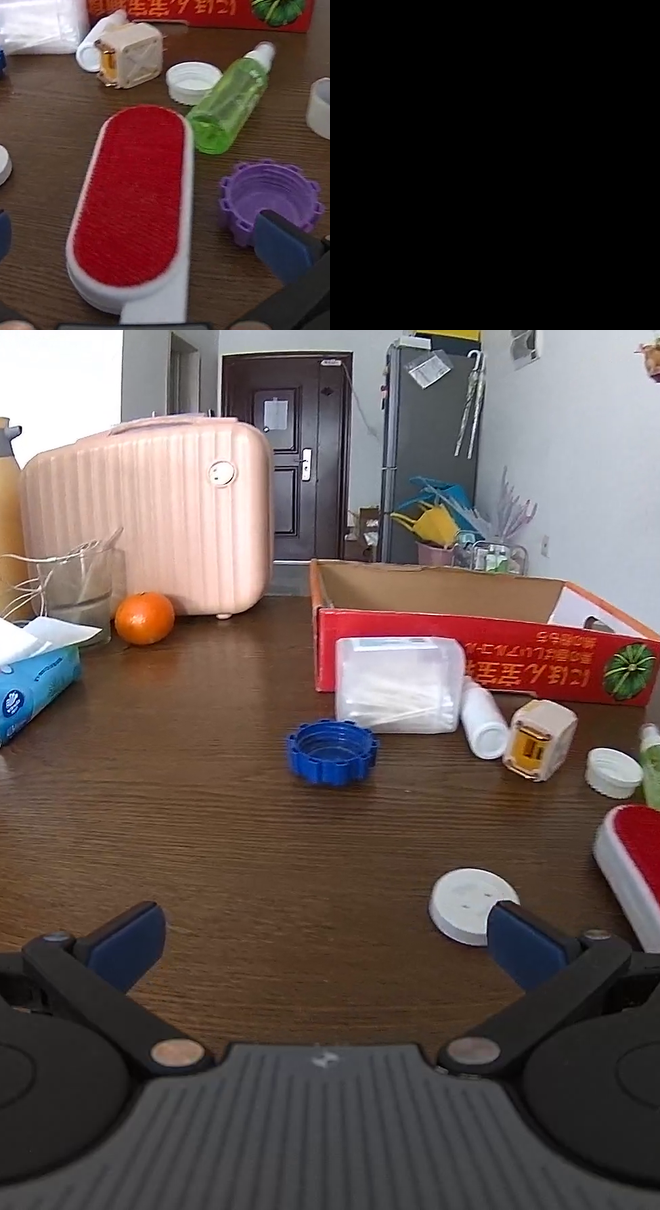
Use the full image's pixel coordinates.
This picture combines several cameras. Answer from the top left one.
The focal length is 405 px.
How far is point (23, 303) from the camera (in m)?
0.17
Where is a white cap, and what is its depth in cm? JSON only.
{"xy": [190, 79], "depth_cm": 29.7}
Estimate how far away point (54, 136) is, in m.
0.28
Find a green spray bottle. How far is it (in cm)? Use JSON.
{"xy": [228, 106], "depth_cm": 24.5}
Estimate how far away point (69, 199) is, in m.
0.23
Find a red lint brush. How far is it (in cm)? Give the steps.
Position in the image: (134, 205)
Opposite edges: (75, 210), (192, 216)
Span in pixels = sqrt((192 - 75)^2 + (216 - 210)^2) = 117 px
Actual span: about 5.5 cm
Depth = focal length * actual span / span in pixels = 405 * 5.5 / 117 = 19.0 cm
